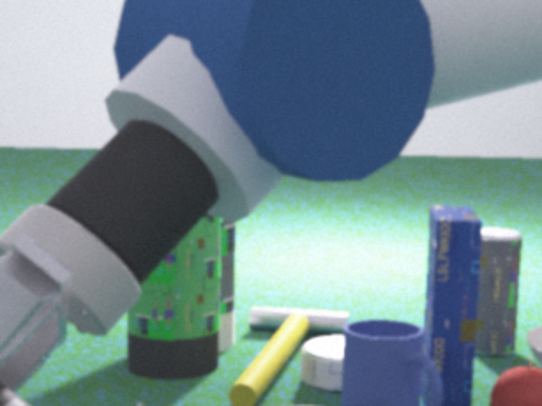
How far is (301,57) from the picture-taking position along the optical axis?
463 mm

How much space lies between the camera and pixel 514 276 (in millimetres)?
1110

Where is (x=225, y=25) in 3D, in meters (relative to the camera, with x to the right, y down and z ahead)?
(-0.018, -0.074, 0.461)

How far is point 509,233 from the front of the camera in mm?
1116

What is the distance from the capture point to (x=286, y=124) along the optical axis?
46.4cm

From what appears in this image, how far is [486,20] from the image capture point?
1.771 feet

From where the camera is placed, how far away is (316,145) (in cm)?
47.4

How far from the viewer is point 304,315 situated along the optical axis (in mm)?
1201

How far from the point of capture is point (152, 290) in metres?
1.030

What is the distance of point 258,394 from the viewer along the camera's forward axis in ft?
3.129
